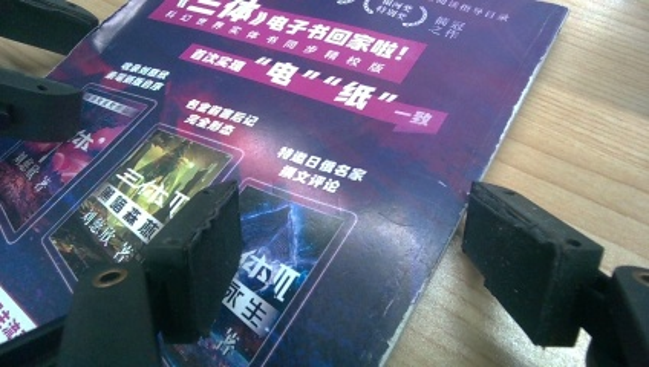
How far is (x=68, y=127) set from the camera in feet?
0.415

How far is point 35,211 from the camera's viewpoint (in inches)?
4.70

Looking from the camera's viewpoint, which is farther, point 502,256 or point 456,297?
point 456,297

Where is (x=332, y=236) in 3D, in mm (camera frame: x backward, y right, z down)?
(-104, 3, 17)

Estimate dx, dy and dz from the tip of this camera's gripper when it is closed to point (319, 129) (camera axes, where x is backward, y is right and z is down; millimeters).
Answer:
(-9, -11, -26)

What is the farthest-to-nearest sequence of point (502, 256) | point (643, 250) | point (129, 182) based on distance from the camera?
point (129, 182), point (643, 250), point (502, 256)

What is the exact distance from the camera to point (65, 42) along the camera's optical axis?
16.0 centimetres

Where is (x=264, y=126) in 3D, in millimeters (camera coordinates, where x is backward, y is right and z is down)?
(-125, -22, -21)

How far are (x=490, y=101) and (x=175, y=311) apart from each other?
0.118 meters

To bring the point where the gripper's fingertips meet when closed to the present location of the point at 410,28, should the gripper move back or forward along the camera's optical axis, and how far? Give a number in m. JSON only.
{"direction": "forward", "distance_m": 0.027}

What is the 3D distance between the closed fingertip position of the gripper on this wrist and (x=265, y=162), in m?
0.033

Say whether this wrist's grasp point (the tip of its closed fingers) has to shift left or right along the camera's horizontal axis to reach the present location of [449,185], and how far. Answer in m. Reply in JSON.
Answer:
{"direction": "right", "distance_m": 0.031}

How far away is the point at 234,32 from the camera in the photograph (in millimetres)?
150

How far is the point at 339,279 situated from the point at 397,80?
7.8 cm

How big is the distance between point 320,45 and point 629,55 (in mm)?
122

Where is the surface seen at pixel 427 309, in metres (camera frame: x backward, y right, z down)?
(-0.096, 0.030, 0.037)

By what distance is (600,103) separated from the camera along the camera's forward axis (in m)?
0.121

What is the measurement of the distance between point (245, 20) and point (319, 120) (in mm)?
69

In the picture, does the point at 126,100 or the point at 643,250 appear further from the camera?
the point at 126,100

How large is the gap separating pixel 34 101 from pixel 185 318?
10.3cm

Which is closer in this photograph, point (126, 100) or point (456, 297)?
point (456, 297)

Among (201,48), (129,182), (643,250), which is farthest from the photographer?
(201,48)

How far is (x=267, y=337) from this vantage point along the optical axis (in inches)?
3.65

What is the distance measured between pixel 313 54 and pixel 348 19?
2.5 centimetres

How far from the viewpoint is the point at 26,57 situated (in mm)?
175

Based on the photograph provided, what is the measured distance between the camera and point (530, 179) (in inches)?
4.37

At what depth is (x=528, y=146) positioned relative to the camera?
11.7 cm
